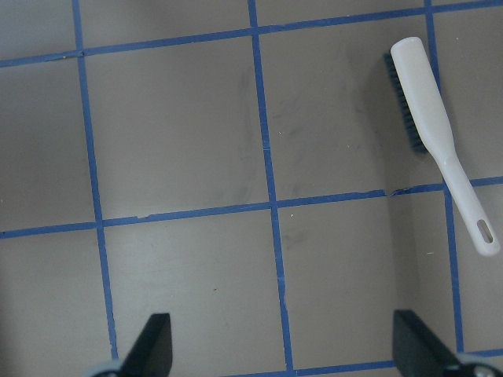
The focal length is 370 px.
tool tip to the handle at (479, 227), distance please
Measure in centimeters. Answer in a sentence.
Measured at the fingertips, my distance to the handle at (479, 227) is 35.4 cm.
